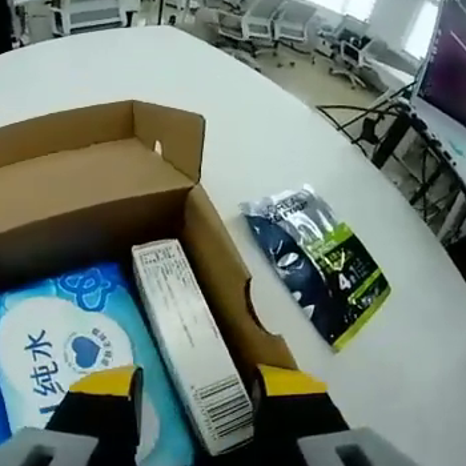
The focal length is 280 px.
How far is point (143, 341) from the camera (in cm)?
14.0
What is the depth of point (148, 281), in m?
0.145
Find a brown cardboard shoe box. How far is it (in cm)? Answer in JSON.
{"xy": [23, 201], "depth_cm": 14.2}
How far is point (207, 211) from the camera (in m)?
0.144
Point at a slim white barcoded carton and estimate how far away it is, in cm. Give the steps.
Location: (192, 346)
Edge pixels: (162, 357), (218, 332)
Span in the image = sqrt((218 - 162)**2 + (357 - 332)**2) = 61 px
Physical span ~ 3.0 cm
Distance from the camera = focal length * physical span / span in the image = 280 * 3.0 / 61 = 13.8 cm
